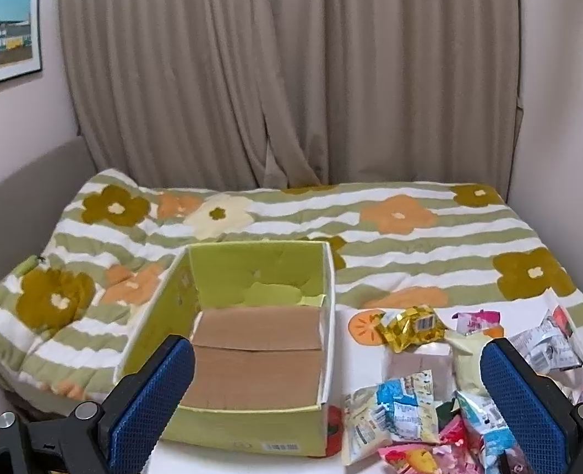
lens-to-pixel (494, 183) distance (feet) ... 4
which farther pixel (170, 427) vs pixel (350, 96) ... pixel (350, 96)
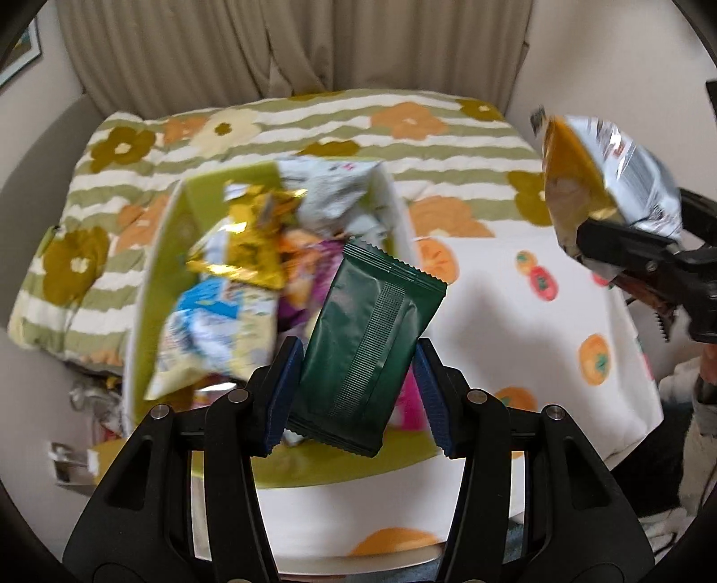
lens-to-pixel (429, 124) distance (feet) ... 3
which farther pixel (421, 133) vs pixel (379, 374) ... pixel (421, 133)
